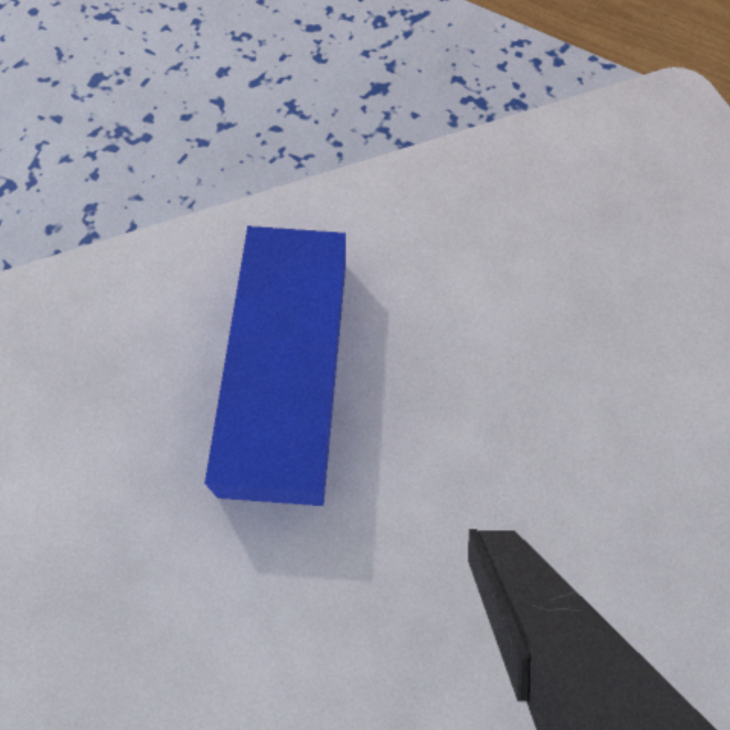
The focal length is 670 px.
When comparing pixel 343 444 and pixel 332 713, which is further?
pixel 343 444

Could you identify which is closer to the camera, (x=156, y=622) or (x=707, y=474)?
(x=156, y=622)

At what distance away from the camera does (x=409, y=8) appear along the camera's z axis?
14.14 inches

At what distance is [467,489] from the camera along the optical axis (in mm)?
258

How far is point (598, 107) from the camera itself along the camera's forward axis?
33.4 cm

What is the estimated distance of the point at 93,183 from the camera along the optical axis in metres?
0.309

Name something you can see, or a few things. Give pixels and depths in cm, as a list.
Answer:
- block (279, 369): 24.7 cm

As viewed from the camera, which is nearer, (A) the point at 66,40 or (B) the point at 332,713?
(B) the point at 332,713

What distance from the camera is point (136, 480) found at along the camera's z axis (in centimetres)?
25.6

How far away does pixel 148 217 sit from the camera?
303 millimetres

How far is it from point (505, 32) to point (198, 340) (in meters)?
0.234

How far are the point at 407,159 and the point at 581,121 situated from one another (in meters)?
0.091

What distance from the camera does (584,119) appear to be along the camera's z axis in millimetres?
330

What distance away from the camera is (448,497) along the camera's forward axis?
0.257 metres

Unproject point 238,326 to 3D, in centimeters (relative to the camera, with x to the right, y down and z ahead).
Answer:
(-4.8, -1.5, 25.3)

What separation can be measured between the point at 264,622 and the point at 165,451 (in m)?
0.074

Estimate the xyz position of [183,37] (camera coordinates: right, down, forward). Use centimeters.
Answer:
(-9.6, -17.3, 34.7)

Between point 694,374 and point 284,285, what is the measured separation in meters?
0.173
